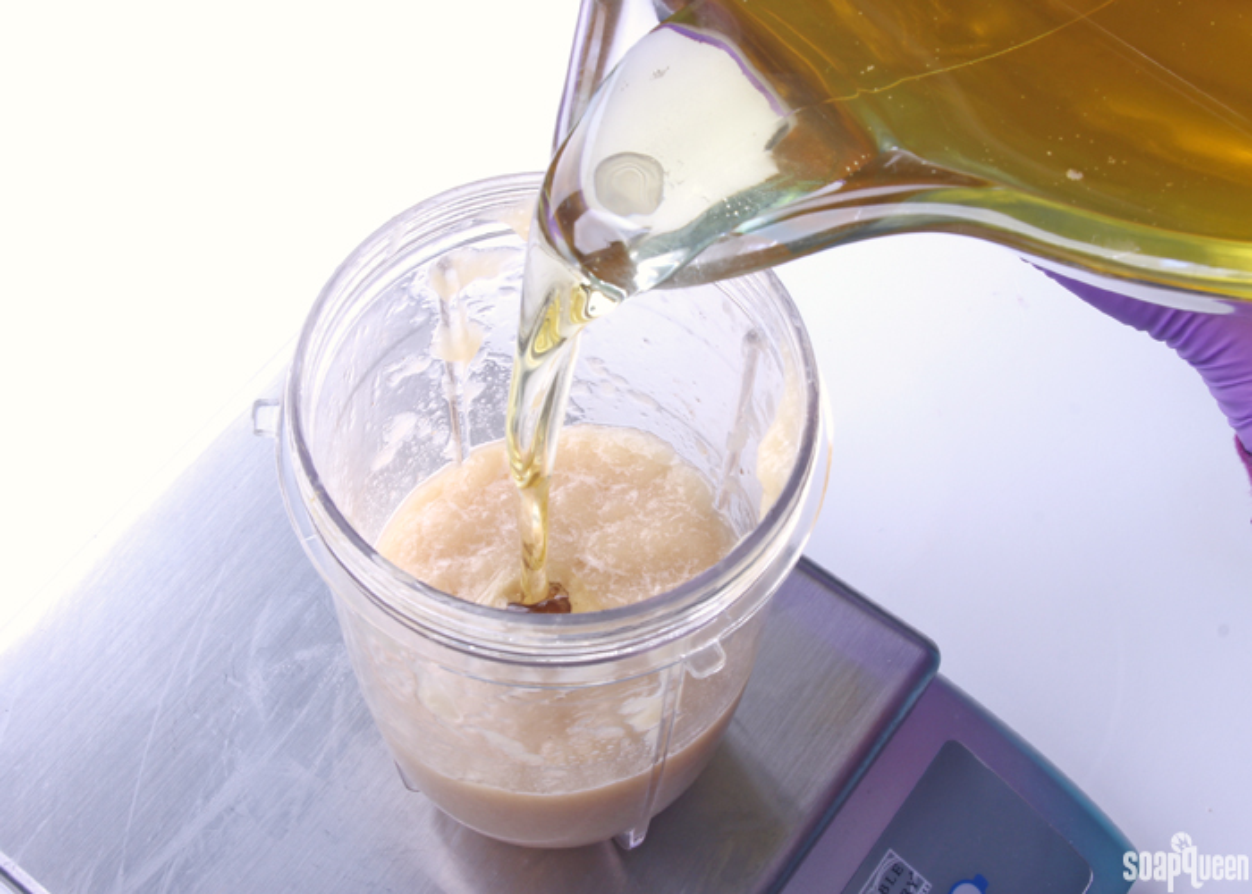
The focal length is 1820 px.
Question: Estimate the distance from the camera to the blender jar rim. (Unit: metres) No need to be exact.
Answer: 0.30 meters

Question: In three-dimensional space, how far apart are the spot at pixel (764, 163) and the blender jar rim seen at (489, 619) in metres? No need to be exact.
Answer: 0.09 meters

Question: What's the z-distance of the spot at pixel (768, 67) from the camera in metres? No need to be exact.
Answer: 0.27 meters

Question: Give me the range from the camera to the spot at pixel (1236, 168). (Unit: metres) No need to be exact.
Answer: 0.27 meters

